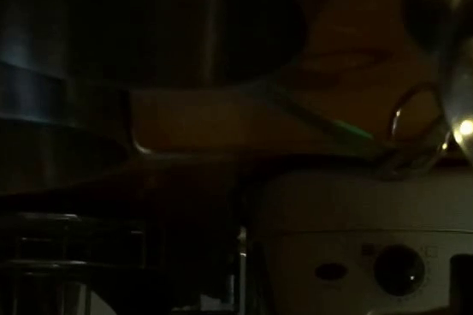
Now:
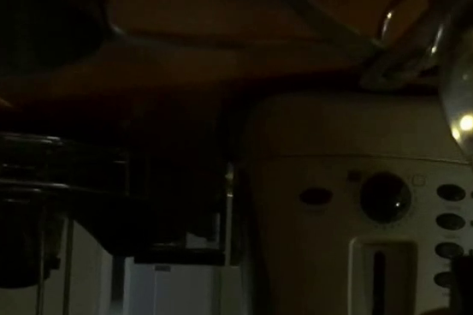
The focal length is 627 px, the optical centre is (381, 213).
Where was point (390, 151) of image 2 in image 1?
[402, 224]
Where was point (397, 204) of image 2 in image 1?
[411, 277]
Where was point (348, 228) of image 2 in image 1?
[364, 301]
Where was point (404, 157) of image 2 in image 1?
[415, 229]
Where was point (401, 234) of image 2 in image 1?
[416, 306]
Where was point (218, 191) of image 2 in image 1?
[232, 252]
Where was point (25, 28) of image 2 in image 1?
[52, 144]
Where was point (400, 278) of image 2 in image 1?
out of view
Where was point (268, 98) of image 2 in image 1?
[280, 174]
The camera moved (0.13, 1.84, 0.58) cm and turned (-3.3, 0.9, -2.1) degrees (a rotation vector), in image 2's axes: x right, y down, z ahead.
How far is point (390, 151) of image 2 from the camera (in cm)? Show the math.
Same point in image 1: (402, 224)
Lens distortion: small
Without the rotation = (402, 224) rotated by (3.3, -0.9, 2.1) degrees = (392, 188)
Disparity in y = 188 - 151 = 37 px
Pixels from centre = 188 - 213 = -25 px
Depth = (focal length × move down - pixels from centre × move ahead) / disparity = (627 × 1.84 - (-25) × 0.58) / 37 = (1153.68 - (-14.5)) / 37 = 1168.18 / 37 = 31.6 cm
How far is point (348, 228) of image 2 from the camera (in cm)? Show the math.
Same point in image 1: (364, 301)
Lens distortion: small
Without the rotation = (364, 301) rotated by (3.3, -0.9, 2.1) degrees = (352, 264)
Disparity in y = 264 - 228 = 36 px
Pixels from centre = 264 - 213 = 51 px
Depth = (focal length × move down - pixels from centre × move ahead) / disparity = (627 × 1.84 - 51 × 0.58) / 36 = (1153.68 - 29.58) / 36 = 1124.1 / 36 = 31.2 cm
